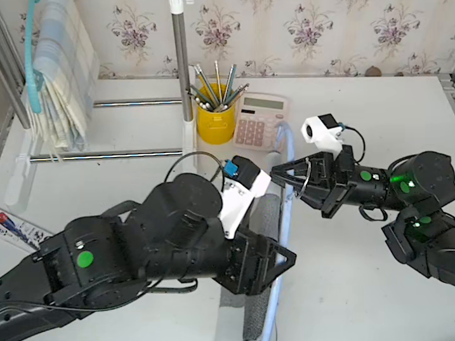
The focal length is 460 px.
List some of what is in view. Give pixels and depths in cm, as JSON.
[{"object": "teal plastic hanger", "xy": [37, 79], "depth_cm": 77.5}, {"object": "blue cream plaid scarf", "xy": [66, 72], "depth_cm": 84.9}, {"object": "bundle of pencils", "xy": [216, 94], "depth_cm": 106.9}, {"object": "yellow pencil cup", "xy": [212, 127], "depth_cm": 103.5}, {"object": "pink calculator", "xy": [257, 115], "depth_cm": 112.1}]
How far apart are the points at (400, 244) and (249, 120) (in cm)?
55.1
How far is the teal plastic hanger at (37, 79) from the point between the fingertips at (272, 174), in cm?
42.8
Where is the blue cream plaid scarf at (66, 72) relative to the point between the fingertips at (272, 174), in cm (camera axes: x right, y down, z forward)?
-35.5, -16.2, 21.0
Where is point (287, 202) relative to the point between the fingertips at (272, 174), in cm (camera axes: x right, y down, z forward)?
1.8, 3.4, -2.3
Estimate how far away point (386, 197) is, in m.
0.63
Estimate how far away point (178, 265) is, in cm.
48.6
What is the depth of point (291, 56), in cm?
123.1
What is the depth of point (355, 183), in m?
0.59
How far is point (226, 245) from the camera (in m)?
0.53
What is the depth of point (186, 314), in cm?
84.3
